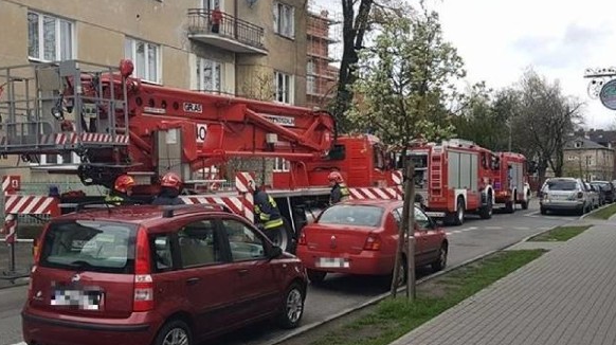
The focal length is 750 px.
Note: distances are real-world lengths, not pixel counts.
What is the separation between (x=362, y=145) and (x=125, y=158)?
8.16m

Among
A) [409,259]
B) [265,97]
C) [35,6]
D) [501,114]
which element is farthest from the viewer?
[501,114]

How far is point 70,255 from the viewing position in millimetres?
6499

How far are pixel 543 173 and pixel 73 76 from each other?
65.3 metres

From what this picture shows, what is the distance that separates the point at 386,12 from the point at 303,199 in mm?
17166

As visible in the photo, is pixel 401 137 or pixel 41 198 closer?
pixel 41 198

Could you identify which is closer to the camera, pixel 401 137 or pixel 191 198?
pixel 191 198

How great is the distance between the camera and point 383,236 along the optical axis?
11490 millimetres

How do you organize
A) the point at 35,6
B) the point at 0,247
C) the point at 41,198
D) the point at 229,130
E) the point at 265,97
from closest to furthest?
the point at 41,198
the point at 229,130
the point at 0,247
the point at 35,6
the point at 265,97

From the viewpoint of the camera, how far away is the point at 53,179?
21.4 metres

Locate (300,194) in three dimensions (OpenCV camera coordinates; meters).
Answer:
(-0.17, 0.48, 16.57)

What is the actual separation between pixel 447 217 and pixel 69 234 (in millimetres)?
21325

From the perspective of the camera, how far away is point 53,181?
21104mm

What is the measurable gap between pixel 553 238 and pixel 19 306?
48.8 ft

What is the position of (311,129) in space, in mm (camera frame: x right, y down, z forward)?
(87, -1000, 17562)

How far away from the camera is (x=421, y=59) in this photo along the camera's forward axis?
61.4 ft

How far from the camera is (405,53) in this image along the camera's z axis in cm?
1939

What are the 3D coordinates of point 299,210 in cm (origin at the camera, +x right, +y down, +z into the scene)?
(-20, 84, 1665)

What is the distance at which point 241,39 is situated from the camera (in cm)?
2984

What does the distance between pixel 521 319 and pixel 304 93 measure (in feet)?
88.0

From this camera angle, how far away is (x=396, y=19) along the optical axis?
2408 centimetres

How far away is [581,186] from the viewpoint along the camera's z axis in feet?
116

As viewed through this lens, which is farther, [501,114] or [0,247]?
[501,114]
